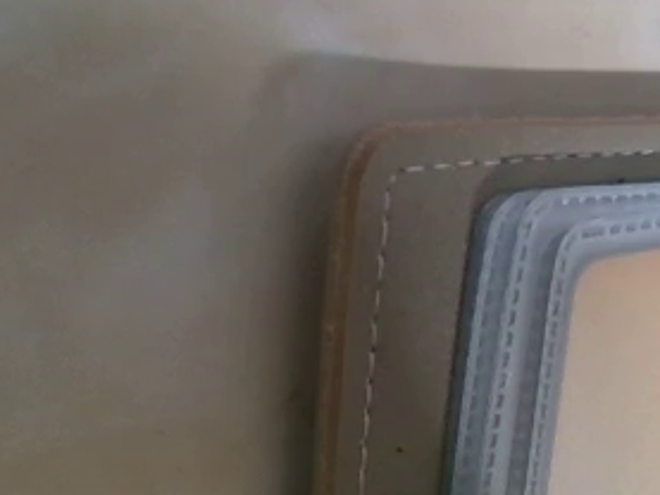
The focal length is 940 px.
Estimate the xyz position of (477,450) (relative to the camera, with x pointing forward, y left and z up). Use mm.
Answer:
(86, -14, -19)

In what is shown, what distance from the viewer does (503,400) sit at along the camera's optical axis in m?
0.086

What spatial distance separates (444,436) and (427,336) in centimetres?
1.0

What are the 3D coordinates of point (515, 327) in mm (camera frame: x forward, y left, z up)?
(84, -17, -7)

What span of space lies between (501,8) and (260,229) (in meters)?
0.031

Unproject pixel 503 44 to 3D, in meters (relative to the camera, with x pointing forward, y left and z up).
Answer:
(0.088, -0.017, 0.019)

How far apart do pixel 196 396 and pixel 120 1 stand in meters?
0.033

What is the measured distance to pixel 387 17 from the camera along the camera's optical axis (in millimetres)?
81

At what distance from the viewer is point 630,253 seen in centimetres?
8.8

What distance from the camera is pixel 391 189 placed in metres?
0.077

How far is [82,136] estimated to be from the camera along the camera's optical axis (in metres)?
0.071

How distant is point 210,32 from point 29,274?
2.3 centimetres

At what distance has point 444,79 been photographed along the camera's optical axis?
0.086 m

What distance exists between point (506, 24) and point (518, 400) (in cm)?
3.5

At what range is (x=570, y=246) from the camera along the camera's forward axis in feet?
0.275

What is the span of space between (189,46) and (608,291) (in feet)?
0.148

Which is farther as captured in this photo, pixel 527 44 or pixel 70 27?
pixel 527 44

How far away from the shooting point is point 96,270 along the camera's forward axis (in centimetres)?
7.4

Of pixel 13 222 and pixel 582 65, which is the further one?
pixel 582 65

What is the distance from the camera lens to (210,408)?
0.083m
